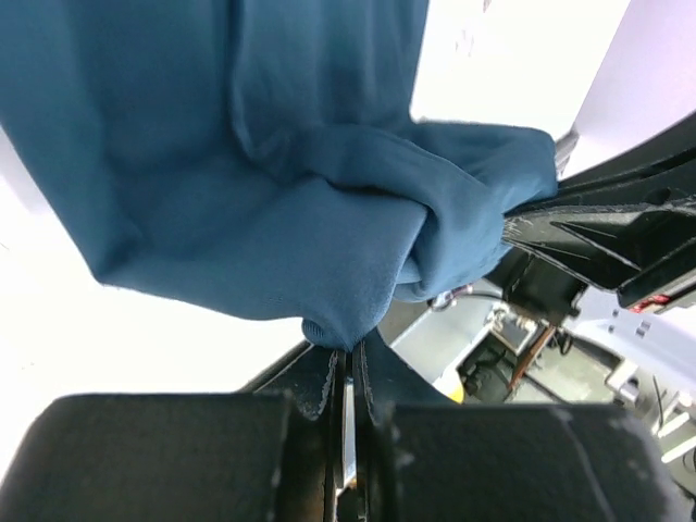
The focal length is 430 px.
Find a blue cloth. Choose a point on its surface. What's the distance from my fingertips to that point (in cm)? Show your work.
Where the fingertips would meet: at (349, 316), depth: about 14.9 cm
Blue cloth: at (231, 160), depth: about 18.8 cm
Forward = object depth - fingertip depth = 18.8 - 14.9 = 3.9 cm
Right of the fingertips: about -5.3 cm
Down from the fingertips: about -6.4 cm
Total distance = sqrt(forward^2 + right^2 + down^2) = sqrt(3.9^2 + (-5.3)^2 + (-6.4)^2) = 9.2 cm
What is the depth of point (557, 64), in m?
0.456
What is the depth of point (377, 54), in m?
0.230
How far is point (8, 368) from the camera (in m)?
0.176
